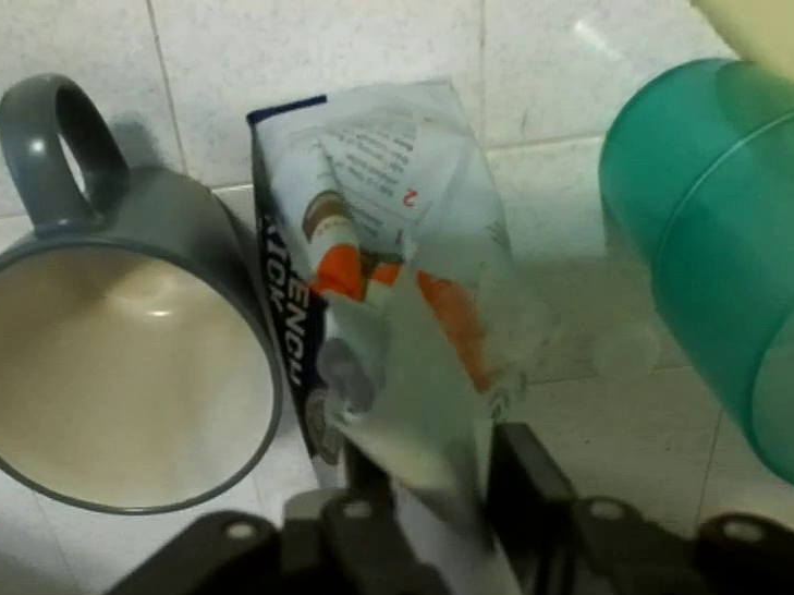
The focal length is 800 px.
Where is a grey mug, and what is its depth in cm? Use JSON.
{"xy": [107, 383], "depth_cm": 27.8}
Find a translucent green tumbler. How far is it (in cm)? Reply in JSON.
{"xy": [782, 274], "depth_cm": 17.7}
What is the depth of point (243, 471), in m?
0.249
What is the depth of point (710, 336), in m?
0.199
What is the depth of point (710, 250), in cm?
20.4
